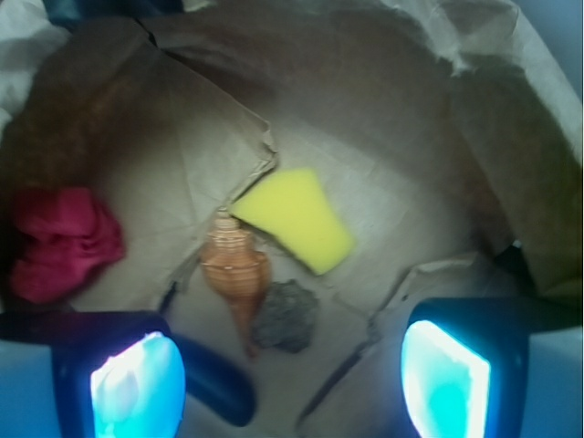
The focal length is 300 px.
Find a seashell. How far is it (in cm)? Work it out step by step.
Pixel: (238, 273)
Endpoints: (218, 293), (269, 264)
Size in the image = √((269 − 218)² + (293 − 264)²) = 59 px
Physical size ≈ 3.0 cm
Distance = focal length × physical size ÷ size in the image = 300 × 3.0 ÷ 59 = 15.3 cm
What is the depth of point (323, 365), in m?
0.172
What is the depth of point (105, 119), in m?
0.172
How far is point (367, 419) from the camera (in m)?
0.170
